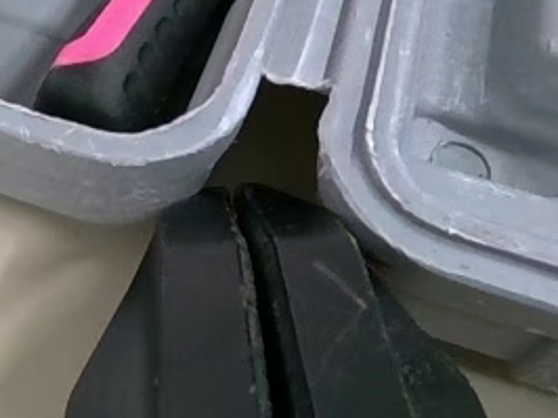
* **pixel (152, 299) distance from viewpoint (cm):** 7.6
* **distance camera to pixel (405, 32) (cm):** 9.5
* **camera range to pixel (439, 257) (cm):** 8.0
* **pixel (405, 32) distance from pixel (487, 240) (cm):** 2.7
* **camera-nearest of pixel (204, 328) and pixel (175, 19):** pixel (204, 328)
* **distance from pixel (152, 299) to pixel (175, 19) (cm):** 3.5
